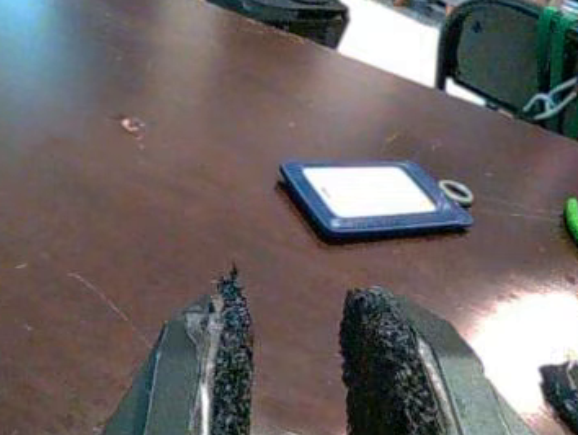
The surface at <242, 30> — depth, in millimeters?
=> 606 mm.
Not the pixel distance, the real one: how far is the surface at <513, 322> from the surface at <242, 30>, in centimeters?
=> 38.1 cm.
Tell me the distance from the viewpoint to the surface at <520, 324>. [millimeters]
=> 338 mm.
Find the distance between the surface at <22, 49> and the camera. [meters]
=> 0.459 m.
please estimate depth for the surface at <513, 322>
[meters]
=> 0.338 m.
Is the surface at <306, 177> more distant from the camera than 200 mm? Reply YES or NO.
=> YES.
